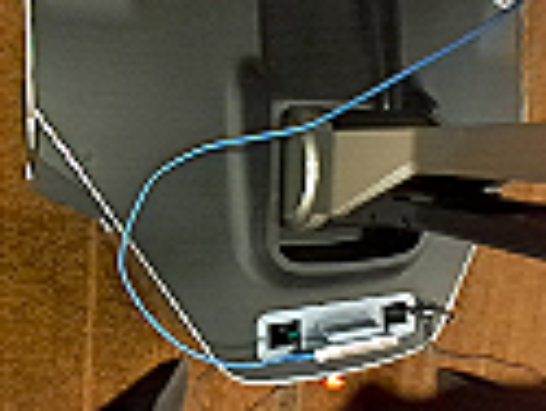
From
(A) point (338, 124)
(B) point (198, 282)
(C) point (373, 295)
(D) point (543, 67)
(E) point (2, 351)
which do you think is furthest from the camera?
(D) point (543, 67)

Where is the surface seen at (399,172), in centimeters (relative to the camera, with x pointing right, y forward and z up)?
(9.2, 30.0, 2.4)

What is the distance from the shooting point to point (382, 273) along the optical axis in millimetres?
511

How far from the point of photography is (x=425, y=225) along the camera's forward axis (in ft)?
0.98

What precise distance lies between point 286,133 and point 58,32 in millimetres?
232

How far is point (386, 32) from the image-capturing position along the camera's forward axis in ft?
1.69

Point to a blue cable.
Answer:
(198, 150)

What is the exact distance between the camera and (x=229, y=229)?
41.6 cm

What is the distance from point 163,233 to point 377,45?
0.35 meters

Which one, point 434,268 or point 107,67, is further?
point 434,268

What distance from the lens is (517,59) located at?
23.54 inches

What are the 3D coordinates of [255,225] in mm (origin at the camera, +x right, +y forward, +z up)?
(-19, 422, -21)

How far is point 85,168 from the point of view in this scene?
1.195 feet

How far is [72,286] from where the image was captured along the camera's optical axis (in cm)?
65.5

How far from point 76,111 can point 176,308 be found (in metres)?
0.22

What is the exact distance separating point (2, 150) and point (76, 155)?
33.4 cm

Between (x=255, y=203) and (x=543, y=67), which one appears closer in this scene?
(x=255, y=203)

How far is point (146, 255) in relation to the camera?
387 mm
